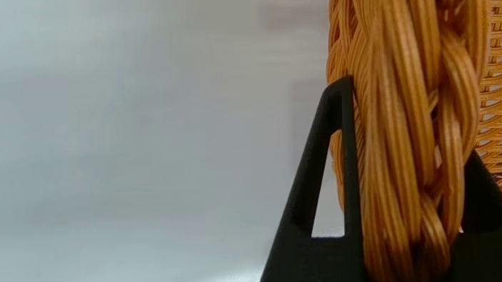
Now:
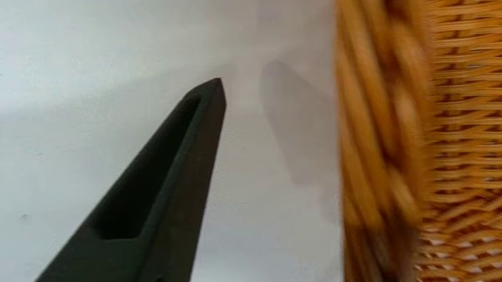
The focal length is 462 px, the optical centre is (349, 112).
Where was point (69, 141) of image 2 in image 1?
[189, 56]
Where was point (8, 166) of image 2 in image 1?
[140, 75]
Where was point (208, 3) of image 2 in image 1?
out of view
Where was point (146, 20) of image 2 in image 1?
out of view
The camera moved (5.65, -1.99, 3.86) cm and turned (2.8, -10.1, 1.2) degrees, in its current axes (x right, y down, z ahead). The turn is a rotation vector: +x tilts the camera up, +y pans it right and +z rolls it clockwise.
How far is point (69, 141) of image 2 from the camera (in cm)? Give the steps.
Match in image 1: (189, 56)
Lens distortion: small
Corrected for the turn = (189, 56) rotated by (-2.8, 10.1, -1.2) degrees = (275, 83)
Disparity in x = 275 - 69 = 206 px
Pixels from centre = 275 - 349 = -74 px
Depth = (focal length · move right - pixels from centre · move ahead) / disparity = (462 · 5.65 - (-74) · 3.86) / 206 = (2610.3 - (-285.64)) / 206 = 2895.94 / 206 = 14.1 cm
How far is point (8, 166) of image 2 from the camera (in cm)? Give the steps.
Match in image 1: (140, 75)
Lens distortion: small
Corrected for the turn = (140, 75) rotated by (-2.8, 10.1, -1.2) degrees = (232, 103)
Disparity in x = 232 - 8 = 224 px
Pixels from centre = 232 - 349 = -117 px
Depth = (focal length · move right - pixels from centre · move ahead) / disparity = (462 · 5.65 - (-117) · 3.86) / 224 = (2610.3 - (-451.62)) / 224 = 3061.92 / 224 = 13.7 cm
